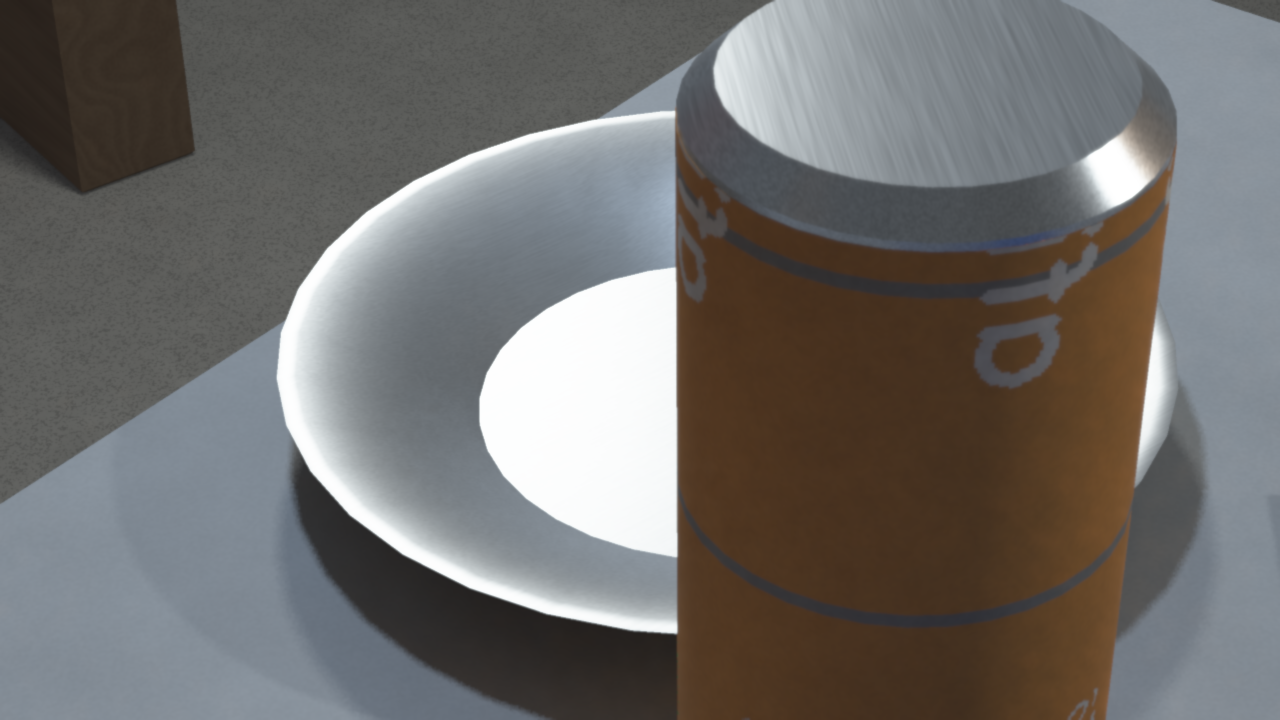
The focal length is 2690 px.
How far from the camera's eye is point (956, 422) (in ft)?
0.910

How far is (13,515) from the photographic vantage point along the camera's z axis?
438 millimetres

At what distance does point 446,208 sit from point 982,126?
22.0 centimetres

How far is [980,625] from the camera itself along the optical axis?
0.966 ft

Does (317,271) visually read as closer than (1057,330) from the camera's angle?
No

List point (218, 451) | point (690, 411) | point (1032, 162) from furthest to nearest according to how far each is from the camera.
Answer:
point (218, 451)
point (690, 411)
point (1032, 162)

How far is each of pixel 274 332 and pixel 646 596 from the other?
0.366ft

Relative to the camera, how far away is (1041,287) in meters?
0.270

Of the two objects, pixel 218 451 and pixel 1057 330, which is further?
pixel 218 451

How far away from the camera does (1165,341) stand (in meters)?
0.444

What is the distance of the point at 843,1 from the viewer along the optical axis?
29.6 cm

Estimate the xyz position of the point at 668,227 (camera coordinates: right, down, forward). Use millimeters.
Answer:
(5, -24, 490)

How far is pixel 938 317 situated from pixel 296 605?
17.6cm

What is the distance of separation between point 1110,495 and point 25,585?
0.646 feet

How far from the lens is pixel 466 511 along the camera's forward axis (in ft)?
1.375

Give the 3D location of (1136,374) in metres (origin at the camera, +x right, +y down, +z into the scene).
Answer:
(0.054, 0.002, 0.290)

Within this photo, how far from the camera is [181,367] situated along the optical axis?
1.920 meters

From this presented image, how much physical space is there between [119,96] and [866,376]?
1869mm

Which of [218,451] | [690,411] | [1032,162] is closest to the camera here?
[1032,162]

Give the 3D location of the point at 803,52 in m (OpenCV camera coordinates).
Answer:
(0.017, -0.033, 0.287)

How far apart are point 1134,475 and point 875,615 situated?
0.118 ft

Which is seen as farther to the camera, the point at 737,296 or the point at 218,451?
the point at 218,451

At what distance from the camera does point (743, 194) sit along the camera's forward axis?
0.272 metres
